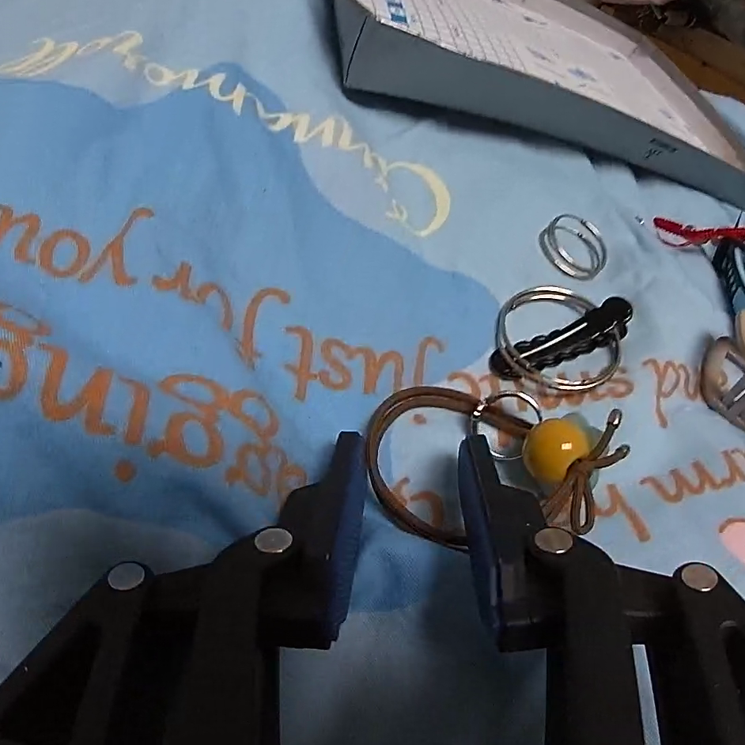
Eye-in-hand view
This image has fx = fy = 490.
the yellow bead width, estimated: 2 centimetres
